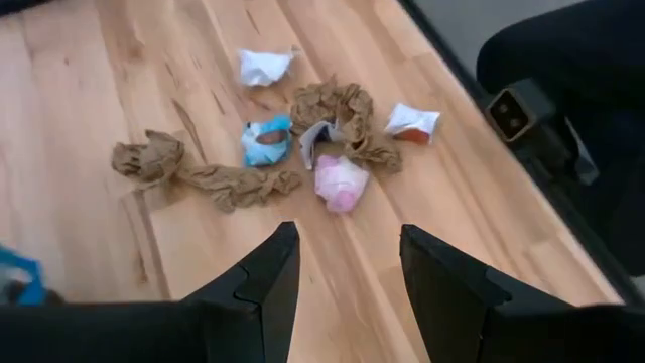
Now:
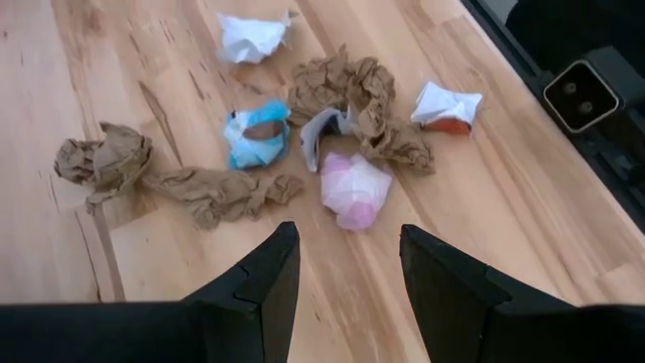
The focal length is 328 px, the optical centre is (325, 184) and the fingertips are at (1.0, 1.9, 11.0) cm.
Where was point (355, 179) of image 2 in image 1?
[340, 174]
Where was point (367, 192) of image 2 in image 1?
[349, 183]
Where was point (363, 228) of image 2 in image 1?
[346, 211]
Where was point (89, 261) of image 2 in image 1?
[134, 237]
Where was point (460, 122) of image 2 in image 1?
[421, 133]
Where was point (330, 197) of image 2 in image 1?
[321, 188]
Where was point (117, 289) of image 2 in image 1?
[156, 259]
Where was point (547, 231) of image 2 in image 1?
[488, 216]
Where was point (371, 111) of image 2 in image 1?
[353, 123]
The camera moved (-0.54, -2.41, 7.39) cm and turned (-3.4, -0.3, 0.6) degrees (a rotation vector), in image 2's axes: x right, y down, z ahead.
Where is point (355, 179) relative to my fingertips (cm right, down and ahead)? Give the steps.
Same point in image 1: (340, 174)
Lens distortion: small
Corrected for the turn = (340, 174) rotated by (3.4, 0.3, -0.6) degrees = (342, 154)
Disparity in y = 154 − 179 = -25 px
Pixels from centre = 154 − 184 = -30 px
Depth = (focal length × move down − pixels from centre × move ahead) / disparity = (328 × (-2.41) − (-30) × 7.39) / (-25) = (-790.48 − (-221.7)) / (-25) = -568.78 / (-25) = 22.8 cm
Right of the camera = (x − centre x) × depth / focal length = (355 − 325) × 22.8 / 328 = 2.1 cm
Down from the camera = (y − centre y) × depth / focal length = (179 − 184) × 22.8 / 328 = -0.3 cm
From the fingertips = (right, down, depth) − fingertips = (2.1, -0.3, 22.8) − (1.0, 1.9, 11.0) = (1.1, -2.2, 11.8) cm
Between the fingers? no
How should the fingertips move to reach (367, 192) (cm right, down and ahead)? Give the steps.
Same point in image 1: (349, 183)
Lens distortion: small
Corrected for the turn = (349, 183) rotated by (3.4, 0.3, -0.6) degrees = (351, 163)
Disparity in y = 163 − 192 = -29 px
Pixels from centre = 163 − 184 = -21 px
Depth = (focal length × move down − pixels from centre × move ahead) / disparity = (328 × (-2.41) − (-21) × 7.39) / (-29) = (-790.48 − (-155.19)) / (-29) = -635.29 / (-29) = 21.9 cm
Right of the camera = (x − centre x) × depth / focal length = (367 − 325) × 21.9 / 328 = 2.8 cm
Down from the camera = (y − centre y) × depth / focal length = (192 − 184) × 21.9 / 328 = 0.5 cm
From the fingertips = (right, down, depth) − fingertips = (2.8, 0.5, 21.9) − (1.0, 1.9, 11.0) = (1.8, -1.4, 10.9) cm
Between the fingers? no
